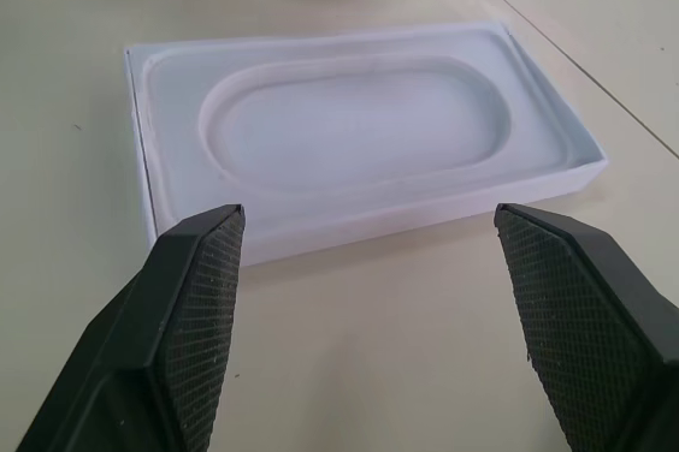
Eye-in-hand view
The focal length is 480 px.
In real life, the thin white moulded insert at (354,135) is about 18.4 centimetres long.
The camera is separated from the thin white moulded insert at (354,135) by 20.2 centimetres.
